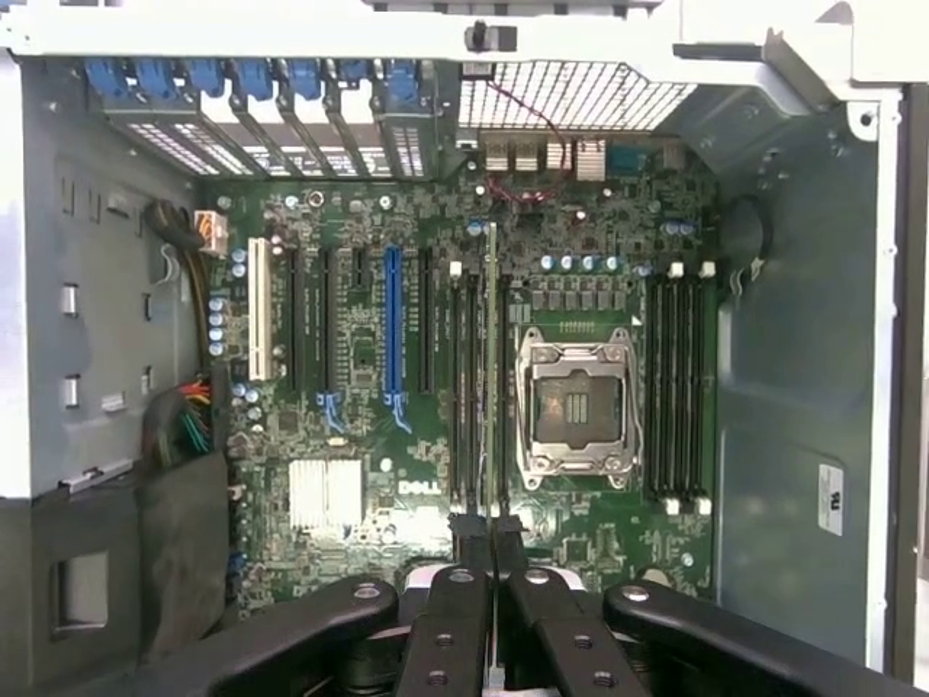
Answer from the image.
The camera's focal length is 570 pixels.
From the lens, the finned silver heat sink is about 0.36 metres away.
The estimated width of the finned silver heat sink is 0.04 metres.
